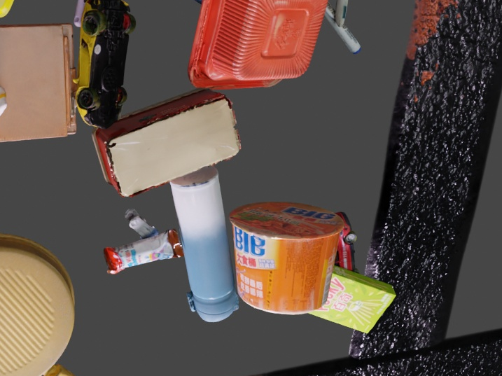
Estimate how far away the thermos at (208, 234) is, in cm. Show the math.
Edges: (193, 172), (216, 322)
Actual size parallel to the image plane ≈ 20.4 cm
Size in pixels = √((216 - 193)² + (322 - 172)²) = 152 px
Focal length ≈ 640 px
Distance = focal length × actual size / size in pixels = 640 × 20.4 / 152 = 85.9 cm
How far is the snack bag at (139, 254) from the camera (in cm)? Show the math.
Edges: (105, 260), (180, 241)
Actual size parallel to the image plane ≈ 10.1 cm
Size in pixels = √((180 - 105)² + (260 - 241)²) = 77 px
Distance = focal length × actual size / size in pixels = 640 × 10.1 / 77 = 83.9 cm
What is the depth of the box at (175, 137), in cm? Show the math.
Edges: (100, 167), (235, 115)
Actual size parallel to the image plane ≈ 17.7 cm
Size in pixels = √((235 - 100)² + (167 - 115)²) = 145 px
Distance = focal length × actual size / size in pixels = 640 × 17.7 / 145 = 78.1 cm
